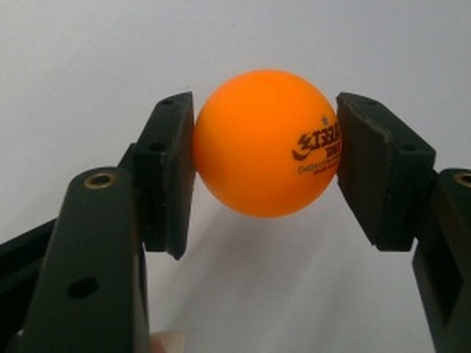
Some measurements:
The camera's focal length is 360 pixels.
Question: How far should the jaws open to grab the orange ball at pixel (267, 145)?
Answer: 4.0 cm

